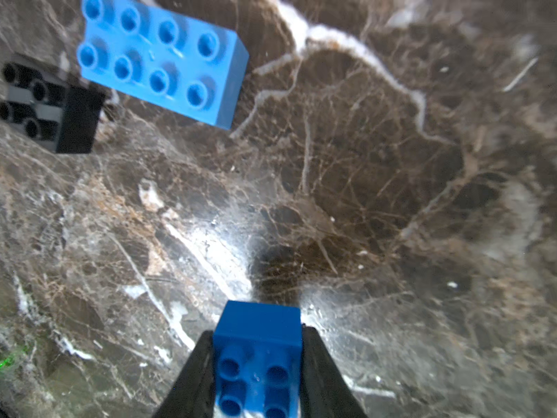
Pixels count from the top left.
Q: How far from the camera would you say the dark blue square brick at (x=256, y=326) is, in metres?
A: 0.09 m
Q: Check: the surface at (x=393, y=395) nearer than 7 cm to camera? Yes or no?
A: No
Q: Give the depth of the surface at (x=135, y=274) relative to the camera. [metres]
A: 0.13 m
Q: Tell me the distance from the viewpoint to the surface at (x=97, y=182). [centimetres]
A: 12 cm
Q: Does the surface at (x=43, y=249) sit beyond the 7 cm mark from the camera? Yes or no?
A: Yes
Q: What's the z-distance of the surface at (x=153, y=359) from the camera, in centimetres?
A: 14 cm
